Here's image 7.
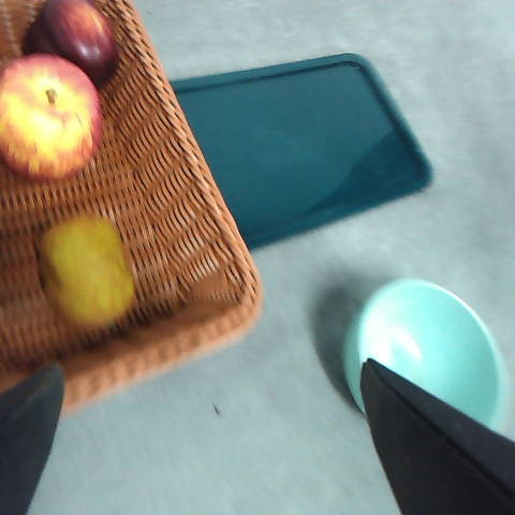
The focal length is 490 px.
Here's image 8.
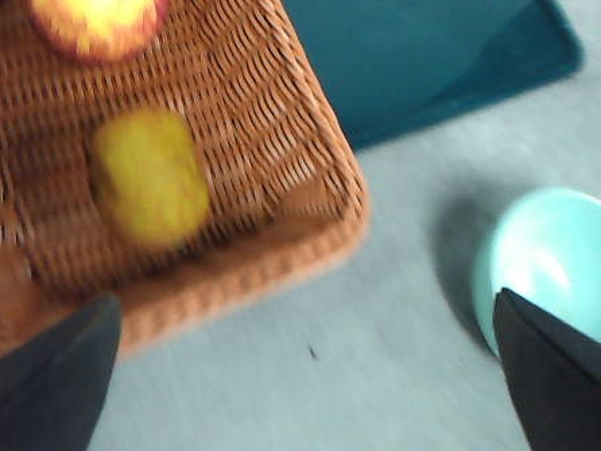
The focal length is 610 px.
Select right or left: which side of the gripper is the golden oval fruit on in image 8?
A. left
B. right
A
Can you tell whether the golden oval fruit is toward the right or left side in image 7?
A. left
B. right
A
